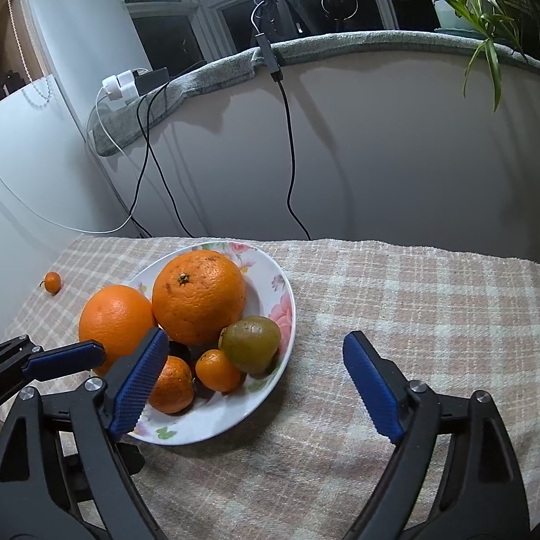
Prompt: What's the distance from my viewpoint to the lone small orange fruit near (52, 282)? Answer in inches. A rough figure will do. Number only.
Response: 13

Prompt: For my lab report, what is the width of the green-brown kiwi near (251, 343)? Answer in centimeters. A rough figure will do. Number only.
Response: 3

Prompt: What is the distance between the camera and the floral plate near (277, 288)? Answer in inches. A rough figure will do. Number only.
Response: 7

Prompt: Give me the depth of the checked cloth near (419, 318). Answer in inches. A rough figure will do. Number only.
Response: 6

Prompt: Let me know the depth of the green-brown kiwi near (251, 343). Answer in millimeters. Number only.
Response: 132

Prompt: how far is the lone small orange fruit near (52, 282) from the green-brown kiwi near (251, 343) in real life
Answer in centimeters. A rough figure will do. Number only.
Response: 40

